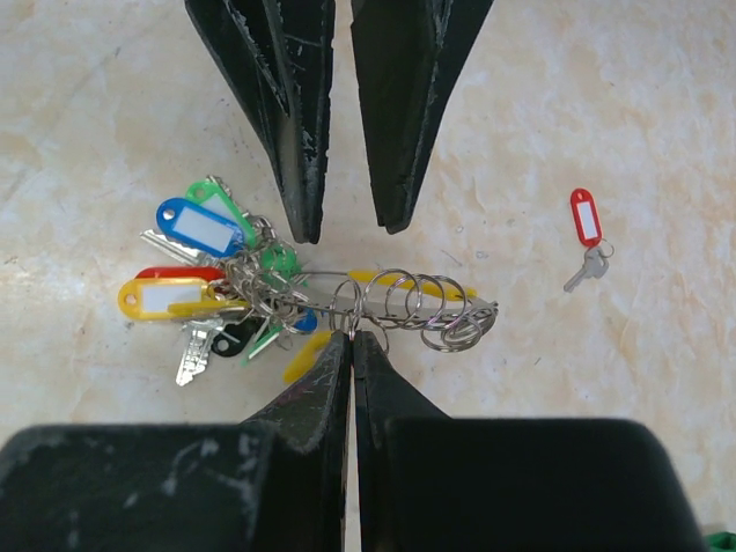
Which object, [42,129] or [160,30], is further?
[160,30]

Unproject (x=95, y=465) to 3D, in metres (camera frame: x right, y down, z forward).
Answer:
(-0.019, 0.013, 0.032)

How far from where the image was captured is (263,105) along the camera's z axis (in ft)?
0.427

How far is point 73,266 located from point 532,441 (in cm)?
25.7

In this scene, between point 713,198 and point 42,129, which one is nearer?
point 42,129

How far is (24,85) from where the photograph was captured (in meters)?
0.231

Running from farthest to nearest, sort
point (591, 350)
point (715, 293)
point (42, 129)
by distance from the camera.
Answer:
point (715, 293)
point (591, 350)
point (42, 129)

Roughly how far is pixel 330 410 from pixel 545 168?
1.086ft

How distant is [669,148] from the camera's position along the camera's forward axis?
419mm

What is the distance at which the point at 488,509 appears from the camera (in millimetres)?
30

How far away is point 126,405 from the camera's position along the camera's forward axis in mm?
234

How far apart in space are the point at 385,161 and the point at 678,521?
0.113 metres

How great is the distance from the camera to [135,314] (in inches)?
9.38

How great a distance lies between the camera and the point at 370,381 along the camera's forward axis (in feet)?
0.321

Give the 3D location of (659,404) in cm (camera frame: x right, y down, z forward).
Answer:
(24.8, 11.0, 38.2)

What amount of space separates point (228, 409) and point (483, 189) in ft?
0.748

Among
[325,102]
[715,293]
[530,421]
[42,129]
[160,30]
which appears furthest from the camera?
[715,293]

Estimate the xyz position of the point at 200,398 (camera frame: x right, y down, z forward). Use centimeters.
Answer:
(-9.2, 6.7, 24.7)

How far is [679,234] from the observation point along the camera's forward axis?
413 millimetres

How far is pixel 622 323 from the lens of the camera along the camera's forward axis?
1.226ft

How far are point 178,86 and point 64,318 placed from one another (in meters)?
0.142

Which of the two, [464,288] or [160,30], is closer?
[160,30]

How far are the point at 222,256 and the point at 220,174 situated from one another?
0.167 feet
